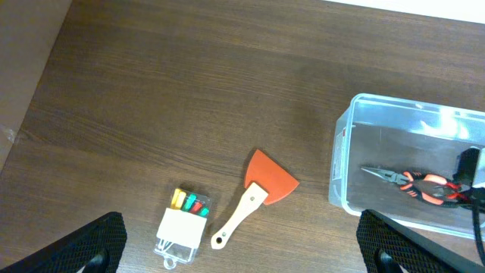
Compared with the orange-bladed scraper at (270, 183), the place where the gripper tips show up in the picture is lower.
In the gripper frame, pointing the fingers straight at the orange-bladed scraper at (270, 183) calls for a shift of 5 centimeters to the right and 20 centimeters down.
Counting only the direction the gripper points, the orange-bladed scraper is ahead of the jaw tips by 29 centimeters.
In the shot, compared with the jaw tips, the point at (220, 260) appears lower.
